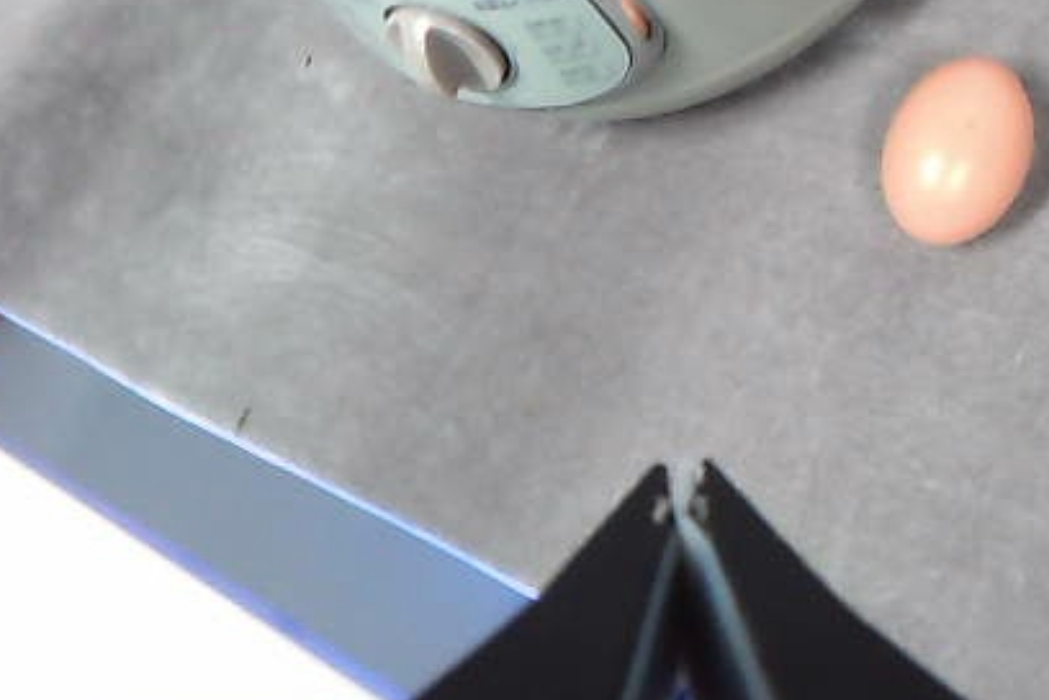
<question>i need the depth for the round knob at (448,55)</question>
<answer>35.3cm.</answer>
<question>For a two-finger grasp, how wide is the egg at (957,150)?</question>
<answer>4.3cm.</answer>
<question>What's the overall length of the round knob at (448,55)?</question>
<answer>4.0cm.</answer>
<question>Give the depth of the egg at (957,150) relative to the camera.</question>
<answer>33.6cm.</answer>
